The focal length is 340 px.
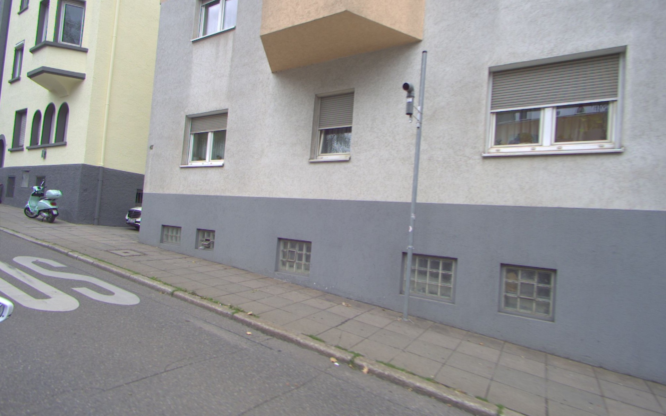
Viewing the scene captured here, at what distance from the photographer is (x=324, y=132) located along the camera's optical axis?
23.6 feet

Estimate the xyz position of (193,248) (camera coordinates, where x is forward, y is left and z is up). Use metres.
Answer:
(8.71, 3.59, -0.77)

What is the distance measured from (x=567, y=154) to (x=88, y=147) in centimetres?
1453

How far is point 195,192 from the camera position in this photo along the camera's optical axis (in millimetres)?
8811

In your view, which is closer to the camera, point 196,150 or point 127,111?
point 196,150

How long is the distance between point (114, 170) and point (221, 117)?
7271 mm

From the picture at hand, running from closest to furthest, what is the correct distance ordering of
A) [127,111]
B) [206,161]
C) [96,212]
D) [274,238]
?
[274,238] < [206,161] < [96,212] < [127,111]

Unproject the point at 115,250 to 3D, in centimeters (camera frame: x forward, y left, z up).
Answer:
(852, 545, -79)

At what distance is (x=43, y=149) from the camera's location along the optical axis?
47.1 feet

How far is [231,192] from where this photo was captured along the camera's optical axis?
8156mm

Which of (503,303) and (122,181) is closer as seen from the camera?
(503,303)

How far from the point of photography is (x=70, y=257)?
297 inches

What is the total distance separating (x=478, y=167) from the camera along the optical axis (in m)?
5.36

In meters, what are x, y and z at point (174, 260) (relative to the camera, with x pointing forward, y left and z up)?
(8.21, 3.84, -0.99)

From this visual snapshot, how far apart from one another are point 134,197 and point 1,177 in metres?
8.47

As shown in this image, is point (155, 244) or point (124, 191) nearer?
point (155, 244)

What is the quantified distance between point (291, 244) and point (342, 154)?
2123 mm

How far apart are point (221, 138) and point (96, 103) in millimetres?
7034

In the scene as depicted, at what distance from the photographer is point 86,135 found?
40.7 ft

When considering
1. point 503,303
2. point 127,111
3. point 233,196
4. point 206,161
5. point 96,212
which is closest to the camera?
point 503,303

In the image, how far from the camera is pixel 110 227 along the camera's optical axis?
13178mm

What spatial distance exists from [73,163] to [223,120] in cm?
809

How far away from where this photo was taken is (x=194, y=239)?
28.6 feet
